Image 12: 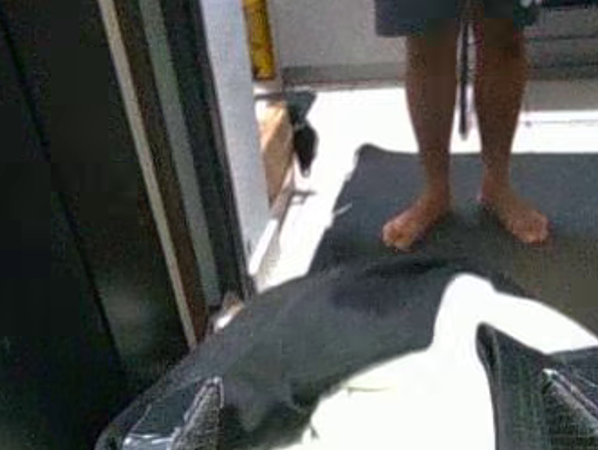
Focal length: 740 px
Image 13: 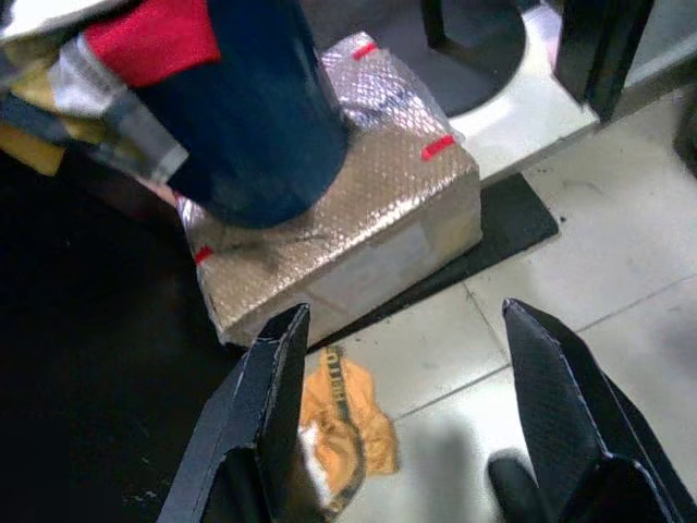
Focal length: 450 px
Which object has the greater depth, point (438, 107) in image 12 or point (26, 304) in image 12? Point (438, 107) in image 12
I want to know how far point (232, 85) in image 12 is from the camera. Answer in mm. Roughly 1344 mm
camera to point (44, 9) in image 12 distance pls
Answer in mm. Roughly 429 mm
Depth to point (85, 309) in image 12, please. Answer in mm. Roughly 456 mm
